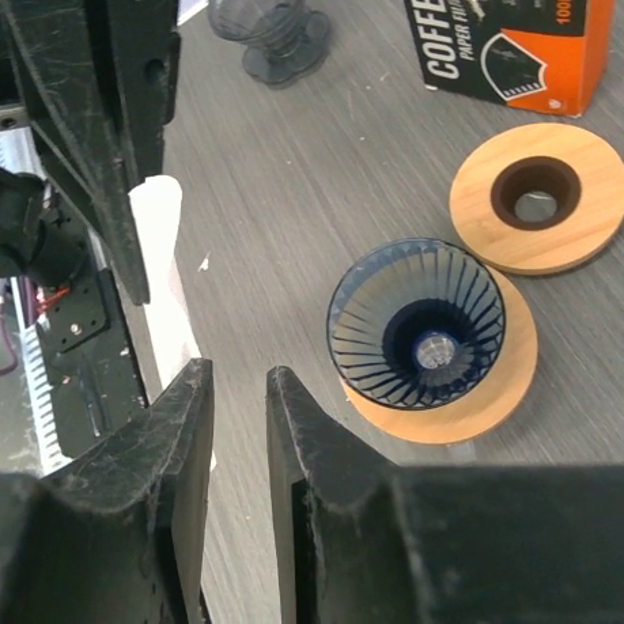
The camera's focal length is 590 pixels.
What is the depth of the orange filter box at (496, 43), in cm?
41.9
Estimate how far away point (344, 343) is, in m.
0.342
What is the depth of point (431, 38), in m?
0.461
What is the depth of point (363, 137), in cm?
54.1
